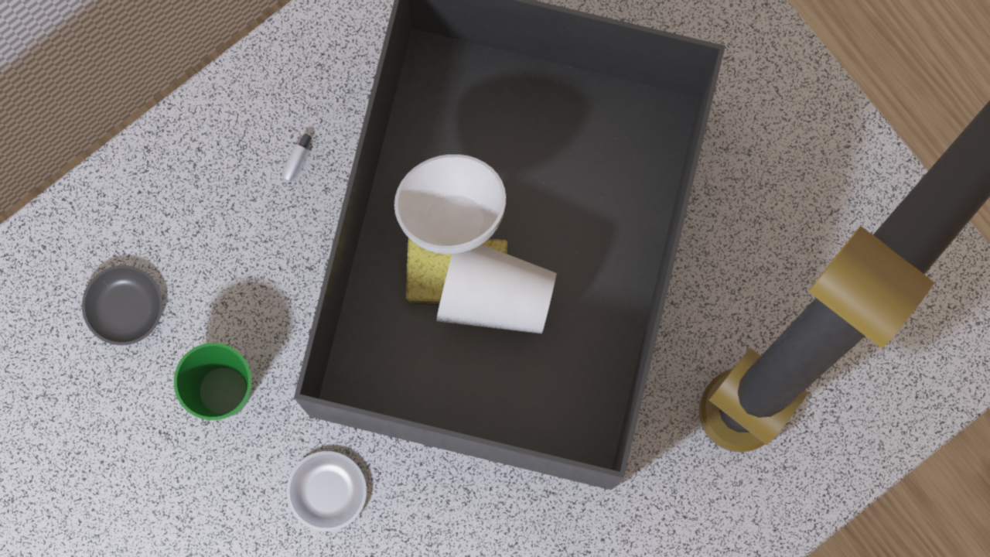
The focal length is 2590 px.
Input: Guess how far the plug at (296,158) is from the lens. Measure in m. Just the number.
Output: 2.53
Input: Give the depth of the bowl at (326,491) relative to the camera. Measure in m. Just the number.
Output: 2.50
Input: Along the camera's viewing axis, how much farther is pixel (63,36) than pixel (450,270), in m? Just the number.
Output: 0.55
